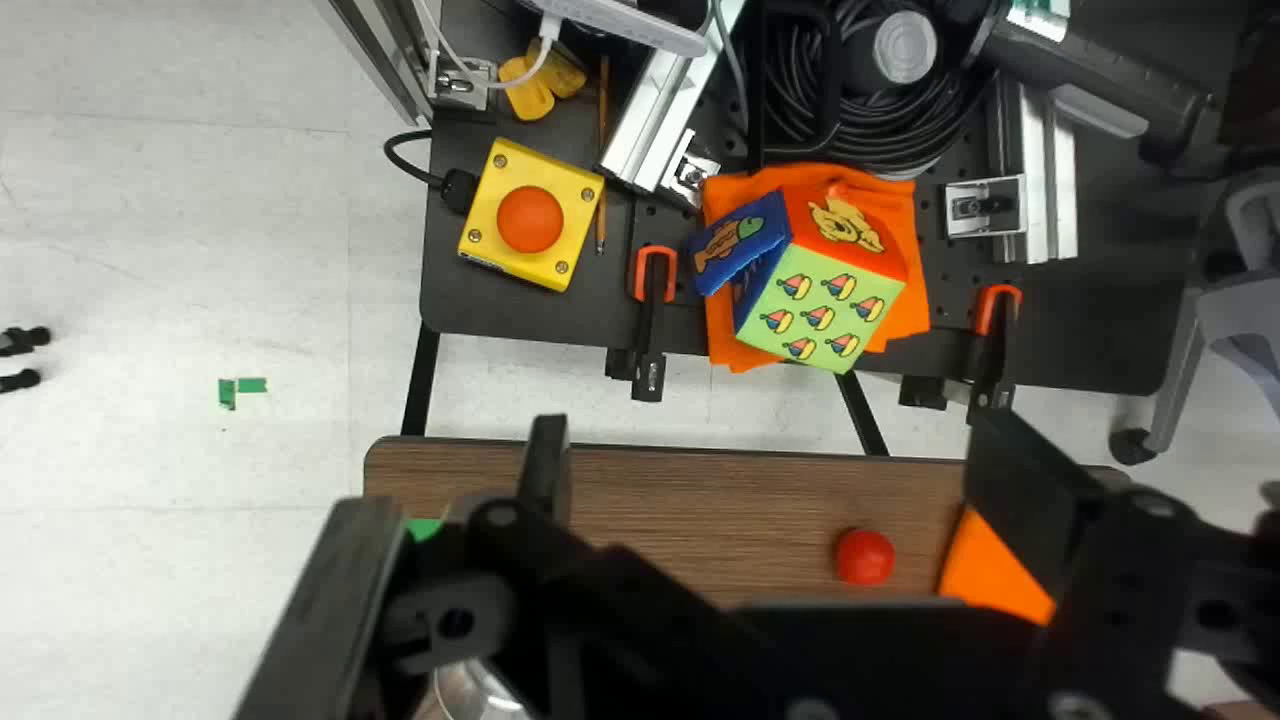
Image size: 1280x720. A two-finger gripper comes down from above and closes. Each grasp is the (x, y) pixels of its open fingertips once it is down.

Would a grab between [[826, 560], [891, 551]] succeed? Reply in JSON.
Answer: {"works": true}

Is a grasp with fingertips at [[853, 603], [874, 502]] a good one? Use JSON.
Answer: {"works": true}

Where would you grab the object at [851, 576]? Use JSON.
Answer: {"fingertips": [[830, 584], [886, 522]]}

